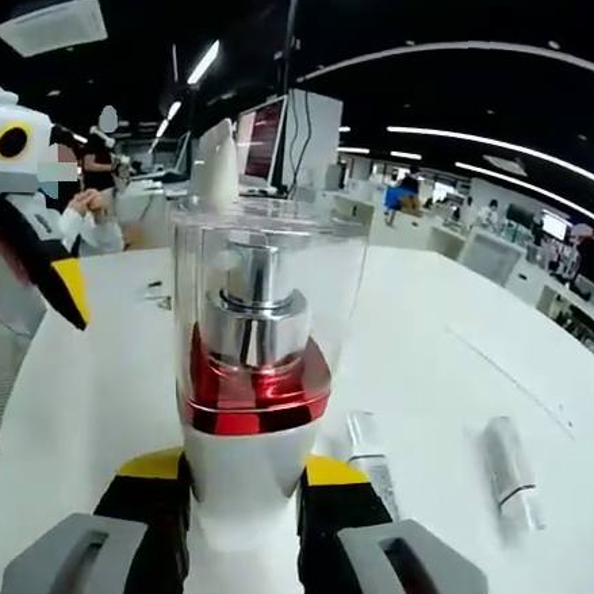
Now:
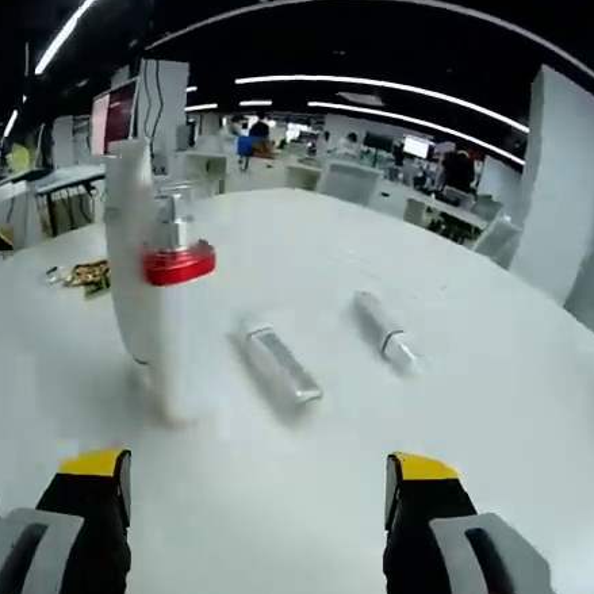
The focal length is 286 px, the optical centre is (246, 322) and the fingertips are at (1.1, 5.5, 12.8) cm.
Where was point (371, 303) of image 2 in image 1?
[509, 441]
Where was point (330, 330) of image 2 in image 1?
[450, 460]
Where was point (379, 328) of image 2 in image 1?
[508, 475]
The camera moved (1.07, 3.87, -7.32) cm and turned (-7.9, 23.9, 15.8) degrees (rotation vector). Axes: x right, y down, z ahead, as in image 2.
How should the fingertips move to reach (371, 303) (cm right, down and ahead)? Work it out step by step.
Match in image 1: (509, 441)
Lens distortion: too large to triangulate
Depth ≈ 31.5 cm
Right of the camera ≈ 14.7 cm
Down from the camera ≈ -2.2 cm
From the fingertips = (right, down, depth) - fingertips = (14.7, -2.2, 31.5) - (1.1, 5.5, 12.8) = (13.6, -7.7, 18.7) cm
Between the fingers? no
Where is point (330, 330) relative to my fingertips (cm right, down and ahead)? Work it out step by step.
Match in image 1: (450, 460)
Lens distortion: too large to triangulate
Depth ≈ 31.7 cm
Right of the camera ≈ 9.6 cm
Down from the camera ≈ 0.9 cm
From the fingertips = (right, down, depth) - fingertips = (9.6, 0.9, 31.7) - (1.1, 5.5, 12.8) = (8.5, -4.6, 18.9) cm
Between the fingers? no
